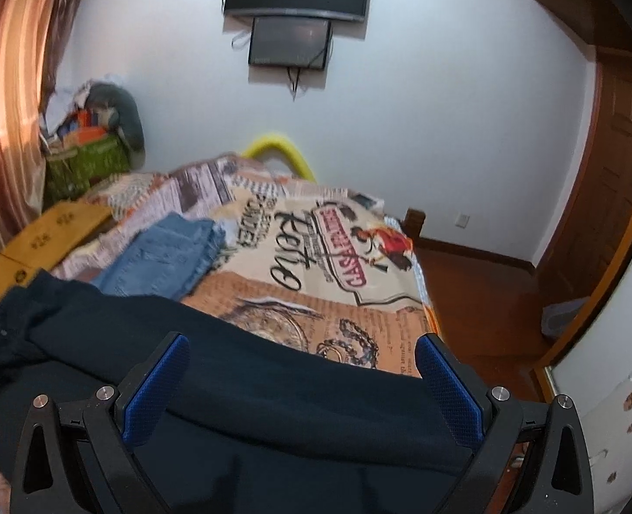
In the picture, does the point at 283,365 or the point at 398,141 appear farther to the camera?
the point at 398,141

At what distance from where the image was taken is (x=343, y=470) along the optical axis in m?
0.174

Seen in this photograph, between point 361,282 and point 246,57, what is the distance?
1355 millimetres

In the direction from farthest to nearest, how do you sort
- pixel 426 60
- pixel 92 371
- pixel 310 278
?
pixel 426 60, pixel 310 278, pixel 92 371

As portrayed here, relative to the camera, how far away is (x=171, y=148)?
4.590 feet

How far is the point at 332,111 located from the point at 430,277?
3.531ft

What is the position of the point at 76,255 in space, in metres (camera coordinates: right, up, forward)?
(-0.540, 0.008, 0.425)

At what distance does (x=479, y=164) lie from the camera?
53.39 inches

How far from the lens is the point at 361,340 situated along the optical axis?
0.352m

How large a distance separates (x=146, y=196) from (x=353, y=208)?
0.775 meters

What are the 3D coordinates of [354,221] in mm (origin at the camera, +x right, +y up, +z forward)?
(90, 83, 612)

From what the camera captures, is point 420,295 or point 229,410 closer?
point 229,410

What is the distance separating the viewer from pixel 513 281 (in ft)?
5.097

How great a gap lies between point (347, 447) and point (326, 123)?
1.437 meters

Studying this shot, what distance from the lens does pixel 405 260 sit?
0.567 metres

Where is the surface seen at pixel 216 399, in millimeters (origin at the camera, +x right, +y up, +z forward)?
(-85, -123, 197)

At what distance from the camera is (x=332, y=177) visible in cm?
150.2

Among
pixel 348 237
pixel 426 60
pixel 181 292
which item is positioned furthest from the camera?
pixel 426 60

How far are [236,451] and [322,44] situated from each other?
4.797 feet

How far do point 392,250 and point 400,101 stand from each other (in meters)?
1.083

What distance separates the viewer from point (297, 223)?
60.9 cm

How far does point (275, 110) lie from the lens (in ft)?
4.221

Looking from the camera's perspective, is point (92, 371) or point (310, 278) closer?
point (92, 371)
